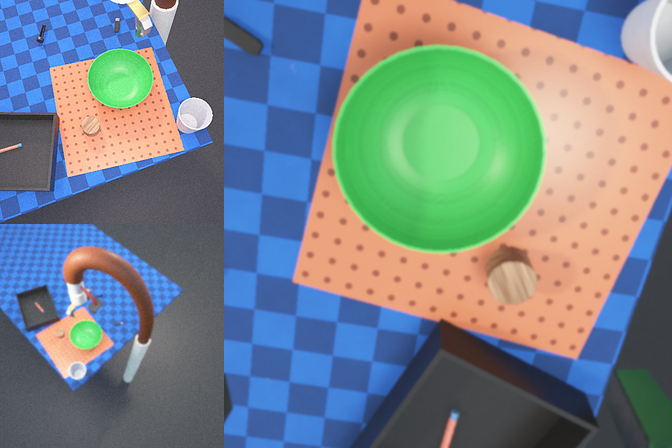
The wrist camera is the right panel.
<question>Is the bowl located at (439, 149) nearer the camera than the pencil located at (447, 439) is?
(A) Yes
(B) No</question>
<answer>A</answer>
<question>Is the plug located at (235, 33) nearer the camera than the point at (249, 289) is?
(A) Yes
(B) No</question>
<answer>A</answer>
<question>Is the point at (658, 358) nearer the camera than the point at (327, 203) is?
(A) No
(B) Yes</question>
<answer>A</answer>
<question>Is the point at (668, 294) nearer the camera than the cylinder located at (510, 275) is?
(A) Yes
(B) No</question>
<answer>B</answer>
<question>Is the point at (499, 422) nearer the camera than the point at (534, 157) is?
(A) Yes
(B) No</question>
<answer>B</answer>
<question>What is the distance between the camera and the point at (664, 111)?
(A) 0.763 meters
(B) 0.410 meters
(C) 0.221 meters</question>
<answer>B</answer>
<question>distance the bowl located at (439, 149) and the plug located at (235, 33)
(A) 0.389 meters
(B) 0.696 meters
(C) 0.218 meters</question>
<answer>C</answer>
